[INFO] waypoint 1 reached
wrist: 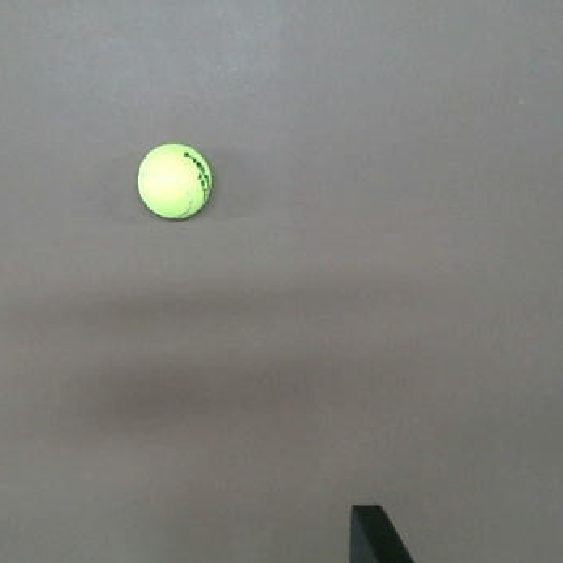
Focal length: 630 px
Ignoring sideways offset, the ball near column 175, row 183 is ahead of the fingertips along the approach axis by 15 inches.
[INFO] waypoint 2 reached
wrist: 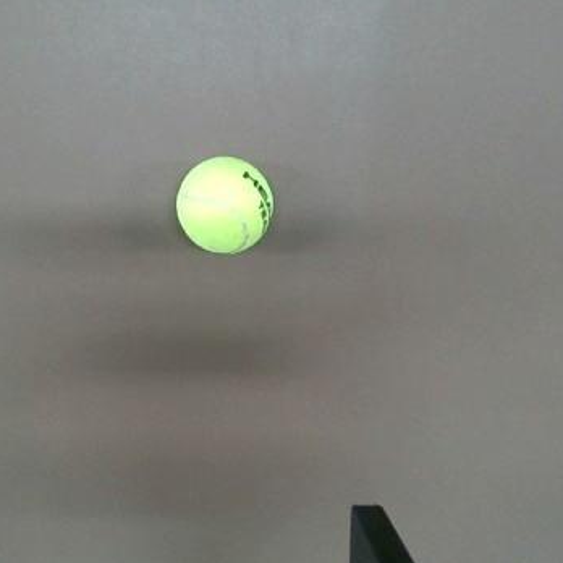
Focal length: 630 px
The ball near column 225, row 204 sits 11 inches from the gripper's fingertips.
